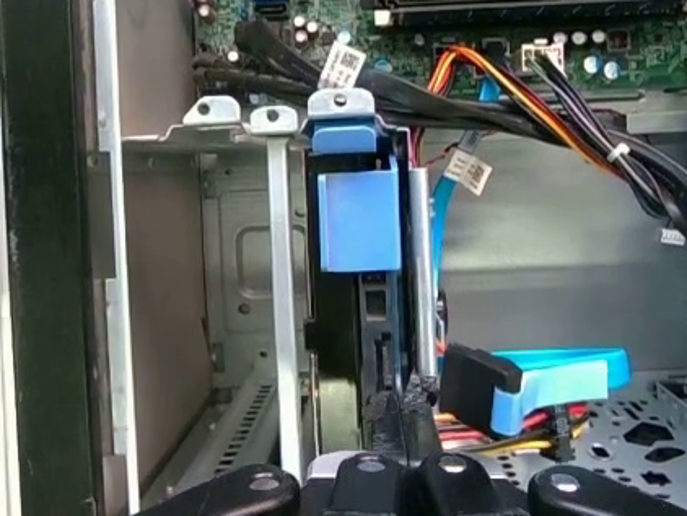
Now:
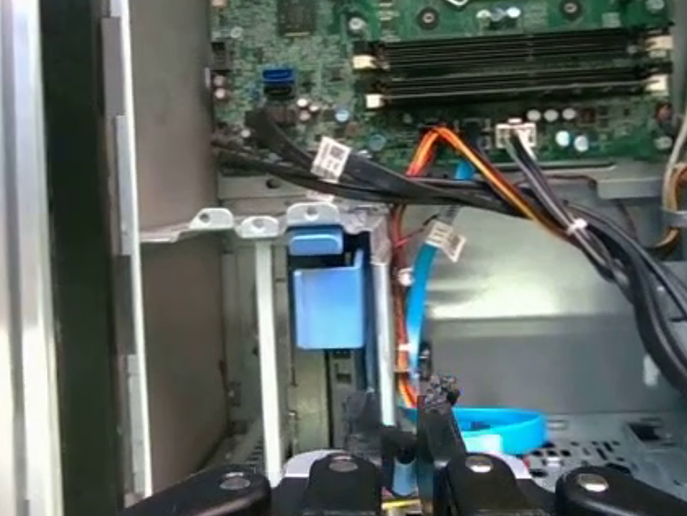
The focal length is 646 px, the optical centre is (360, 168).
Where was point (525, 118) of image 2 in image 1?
[550, 39]
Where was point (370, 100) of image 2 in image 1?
[378, 16]
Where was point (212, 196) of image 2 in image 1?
hidden
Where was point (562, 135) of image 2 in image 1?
[590, 61]
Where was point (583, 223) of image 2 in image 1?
[626, 149]
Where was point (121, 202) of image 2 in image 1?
[97, 84]
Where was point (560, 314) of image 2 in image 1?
[582, 264]
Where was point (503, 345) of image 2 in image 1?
[520, 299]
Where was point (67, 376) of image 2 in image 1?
[26, 305]
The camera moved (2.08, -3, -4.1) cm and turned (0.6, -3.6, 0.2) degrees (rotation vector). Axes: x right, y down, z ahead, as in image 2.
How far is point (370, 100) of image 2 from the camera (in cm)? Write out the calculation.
In image 1: (378, 16)
Lens distortion: small
Without the rotation = (378, 16) rotated by (-0.6, 3.6, -0.2) degrees = (418, 22)
Shift in y = 22 - 100 = -78 px
Pixels from centre = 22 - 168 = -146 px
Depth = (focal length * move down - pixels from centre * move ahead) / shift = (646 * (-3) - (-146) * (-4.1)) / (-78) = (-1938 - 598.6) / (-78) = -2536.6 / (-78) = 32.5 cm
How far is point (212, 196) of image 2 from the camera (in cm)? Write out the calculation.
In image 1: hidden, so can't triangulate
Estimated depth: about 35.2 cm
